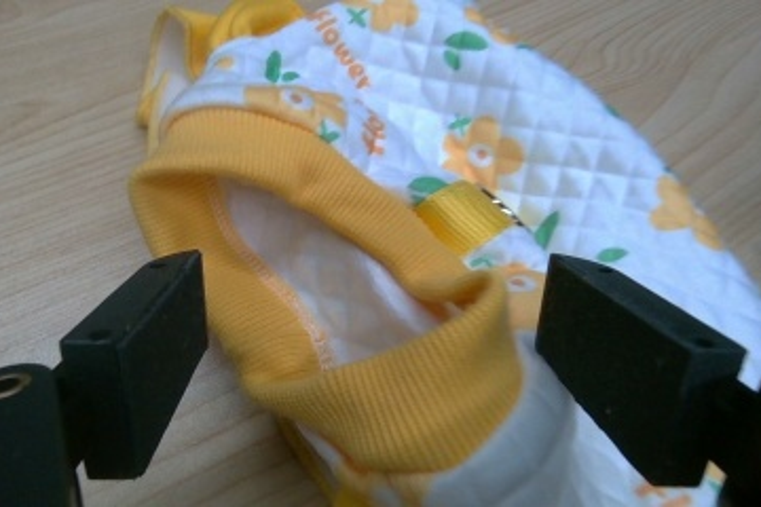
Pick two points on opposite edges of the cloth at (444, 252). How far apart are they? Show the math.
Physical size ≈ 16.7 cm
Edge pixels: (153, 252), (728, 252)
Size in pixels = 728 − 153 = 575 px
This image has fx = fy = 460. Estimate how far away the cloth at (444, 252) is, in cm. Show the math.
Depth = focal length × physical size / size in pixels = 460 × 16.7 / 575 = 13.4 cm
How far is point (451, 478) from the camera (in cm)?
8.2
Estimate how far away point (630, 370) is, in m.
0.07
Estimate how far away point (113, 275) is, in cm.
14.2
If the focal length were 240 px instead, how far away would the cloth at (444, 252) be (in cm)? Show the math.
Depth = focal length × physical size / size in pixels = 240 × 16.7 / 575 = 7.0 cm
